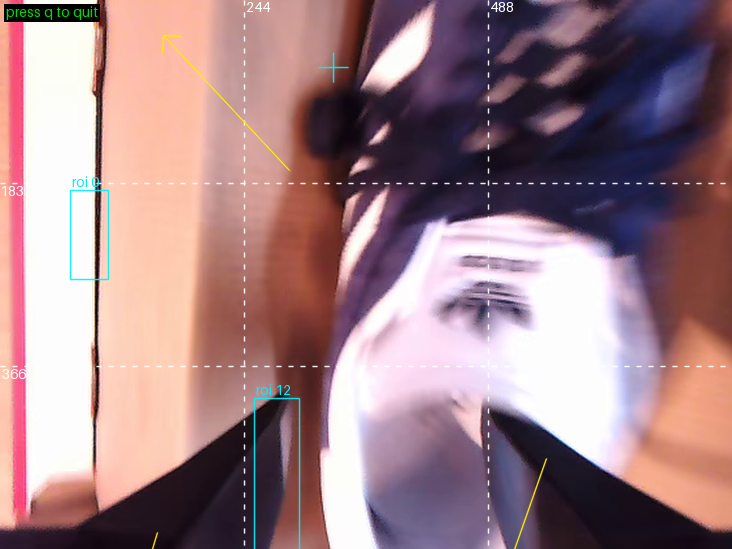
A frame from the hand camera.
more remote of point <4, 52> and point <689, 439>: Point <4, 52>.
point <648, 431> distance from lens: 218 mm.
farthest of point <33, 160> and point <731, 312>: Point <33, 160>.
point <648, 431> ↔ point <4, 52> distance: 428 mm.
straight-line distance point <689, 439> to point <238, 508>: 180 mm.
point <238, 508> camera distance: 96 mm.
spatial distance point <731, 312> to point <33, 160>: 346 mm.
